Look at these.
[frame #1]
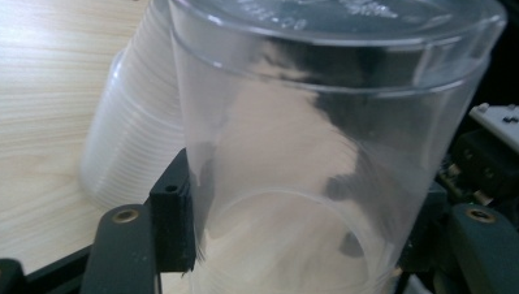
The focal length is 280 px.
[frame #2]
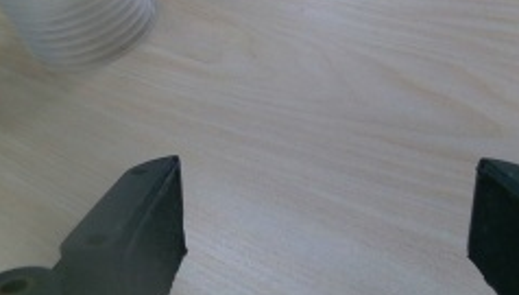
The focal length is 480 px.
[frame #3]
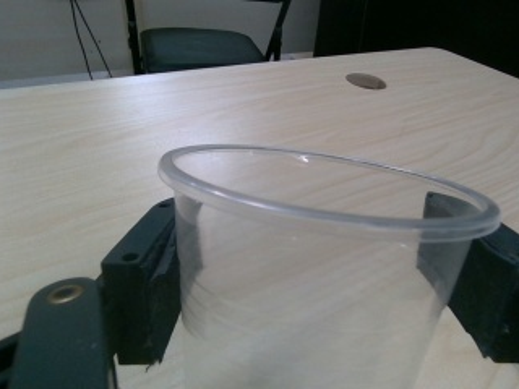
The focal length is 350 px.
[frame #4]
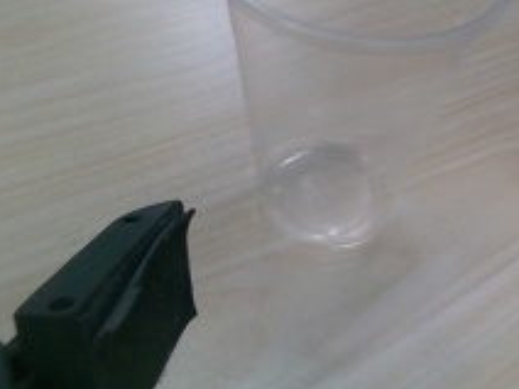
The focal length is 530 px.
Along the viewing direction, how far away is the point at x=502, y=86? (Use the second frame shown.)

0.180 m

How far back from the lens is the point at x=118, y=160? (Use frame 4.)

0.205 m

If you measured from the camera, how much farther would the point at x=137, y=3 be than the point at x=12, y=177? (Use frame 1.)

0.228 m

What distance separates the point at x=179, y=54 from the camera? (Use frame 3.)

1.080 m

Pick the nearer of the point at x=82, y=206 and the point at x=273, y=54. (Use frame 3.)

the point at x=82, y=206

